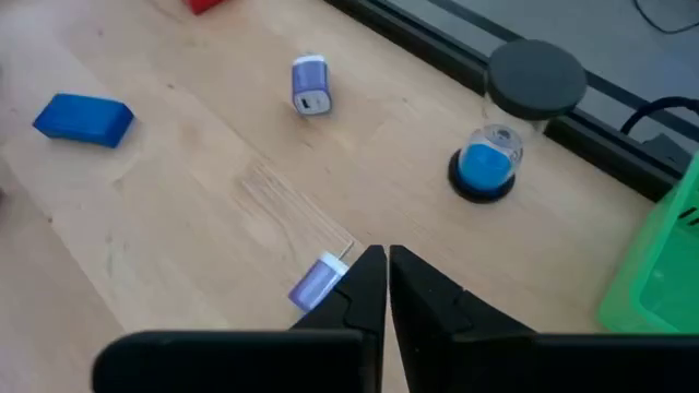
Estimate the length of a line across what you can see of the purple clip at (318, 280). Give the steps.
Real span ≈ 3.5 cm
Endpoints: (298, 305), (339, 257)
Apparent span = √((339 − 298)² + (305 − 257)²) = 63 px
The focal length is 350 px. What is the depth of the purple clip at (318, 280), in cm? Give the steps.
Distance = focal length × real span / apparent span = 350 × 3.5 / 63 = 19.4 cm
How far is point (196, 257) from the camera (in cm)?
23.7
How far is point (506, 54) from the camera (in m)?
0.174
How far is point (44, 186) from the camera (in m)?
0.266
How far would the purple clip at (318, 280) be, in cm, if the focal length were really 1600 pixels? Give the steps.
Distance = focal length × real span / apparent span = 1600 × 3.5 / 63 = 88.9 cm
